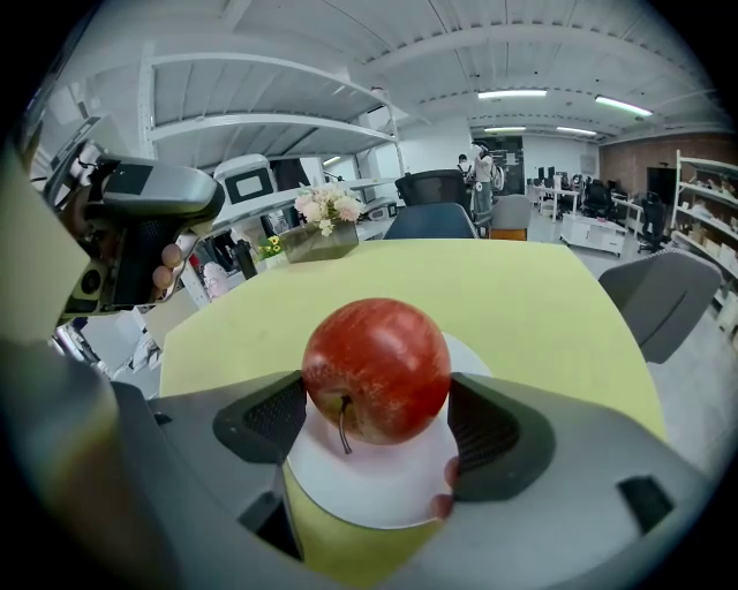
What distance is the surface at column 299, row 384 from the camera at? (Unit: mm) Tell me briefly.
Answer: The z-distance from the camera to the surface at column 299, row 384 is 76 millimetres.
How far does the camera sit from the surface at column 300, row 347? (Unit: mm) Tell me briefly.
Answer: From the viewpoint of this photo, the surface at column 300, row 347 is 192 millimetres away.
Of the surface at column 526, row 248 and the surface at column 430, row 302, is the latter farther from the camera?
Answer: no
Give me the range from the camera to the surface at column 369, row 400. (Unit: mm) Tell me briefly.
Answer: Looking through the camera, the surface at column 369, row 400 is about 62 millimetres away.
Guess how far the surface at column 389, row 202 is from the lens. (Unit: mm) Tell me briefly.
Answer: The surface at column 389, row 202 lies at roughly 1698 millimetres from the camera.
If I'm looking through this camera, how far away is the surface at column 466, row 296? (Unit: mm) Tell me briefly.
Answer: Along the camera's viewing axis, the surface at column 466, row 296 is 214 millimetres out.
